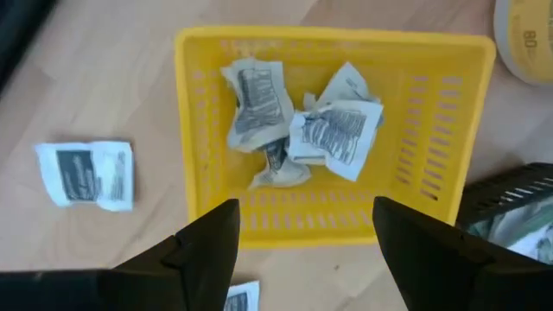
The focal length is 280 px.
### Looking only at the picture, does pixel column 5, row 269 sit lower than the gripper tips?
yes

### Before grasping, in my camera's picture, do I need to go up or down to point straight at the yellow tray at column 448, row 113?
up

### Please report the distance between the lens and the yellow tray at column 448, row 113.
15.8 cm

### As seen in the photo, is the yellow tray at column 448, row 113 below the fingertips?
no

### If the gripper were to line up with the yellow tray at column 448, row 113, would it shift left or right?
right

